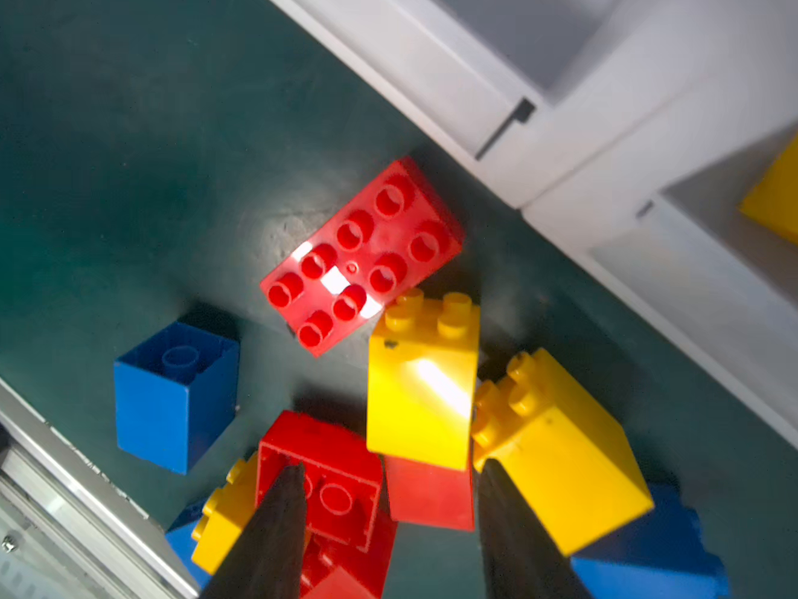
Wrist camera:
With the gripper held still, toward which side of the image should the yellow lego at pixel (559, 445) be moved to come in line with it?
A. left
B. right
A
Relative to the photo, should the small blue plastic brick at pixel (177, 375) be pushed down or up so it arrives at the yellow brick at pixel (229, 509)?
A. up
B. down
B
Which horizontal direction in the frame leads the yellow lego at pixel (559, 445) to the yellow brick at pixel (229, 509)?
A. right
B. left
B
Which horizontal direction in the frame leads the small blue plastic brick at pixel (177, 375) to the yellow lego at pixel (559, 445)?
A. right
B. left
A
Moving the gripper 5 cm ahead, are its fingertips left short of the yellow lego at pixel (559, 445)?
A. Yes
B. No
B
